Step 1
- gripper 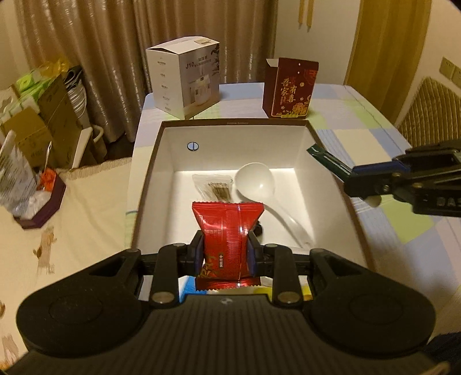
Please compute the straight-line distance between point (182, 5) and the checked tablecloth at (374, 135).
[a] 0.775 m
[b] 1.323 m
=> b
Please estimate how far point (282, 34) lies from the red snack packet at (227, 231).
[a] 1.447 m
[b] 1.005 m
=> a
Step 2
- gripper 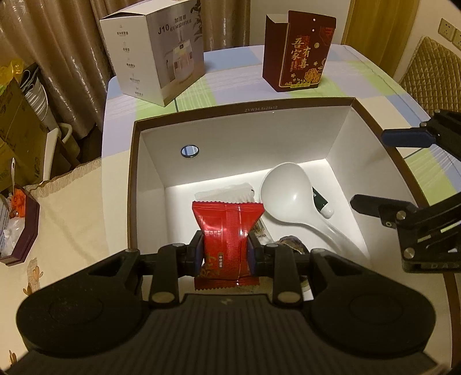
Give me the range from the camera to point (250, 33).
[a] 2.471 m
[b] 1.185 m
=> b
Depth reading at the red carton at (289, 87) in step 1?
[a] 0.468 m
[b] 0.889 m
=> a
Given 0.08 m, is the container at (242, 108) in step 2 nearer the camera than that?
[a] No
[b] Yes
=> a
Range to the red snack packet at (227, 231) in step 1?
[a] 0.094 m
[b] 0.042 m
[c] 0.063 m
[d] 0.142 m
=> d
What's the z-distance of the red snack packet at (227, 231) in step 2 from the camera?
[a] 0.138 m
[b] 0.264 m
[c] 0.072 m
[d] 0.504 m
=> a
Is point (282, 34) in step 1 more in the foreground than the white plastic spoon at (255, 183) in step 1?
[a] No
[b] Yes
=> a
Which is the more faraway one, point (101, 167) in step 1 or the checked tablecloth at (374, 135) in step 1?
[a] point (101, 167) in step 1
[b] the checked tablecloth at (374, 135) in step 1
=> a
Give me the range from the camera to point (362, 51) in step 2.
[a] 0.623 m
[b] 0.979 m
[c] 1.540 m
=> a
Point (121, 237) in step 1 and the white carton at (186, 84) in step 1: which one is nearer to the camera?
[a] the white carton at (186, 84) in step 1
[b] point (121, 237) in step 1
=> a
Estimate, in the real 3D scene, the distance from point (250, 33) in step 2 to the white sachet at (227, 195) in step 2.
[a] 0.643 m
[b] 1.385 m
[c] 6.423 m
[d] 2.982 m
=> b
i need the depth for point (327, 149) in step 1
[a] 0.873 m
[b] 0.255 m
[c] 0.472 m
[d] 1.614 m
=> c
